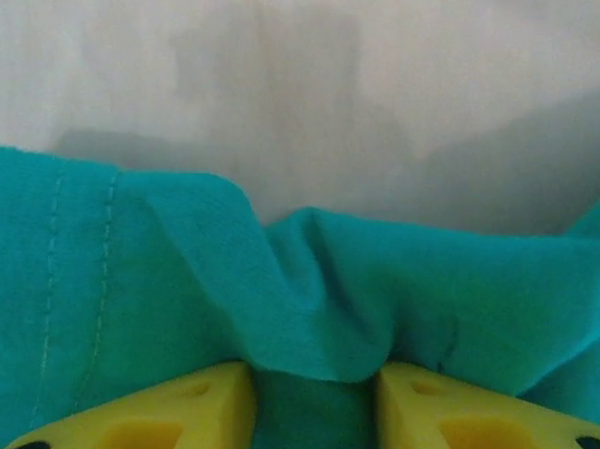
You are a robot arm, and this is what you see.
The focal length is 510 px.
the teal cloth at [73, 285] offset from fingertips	left by 0.036 metres / up by 0.027 metres / back by 0.005 metres
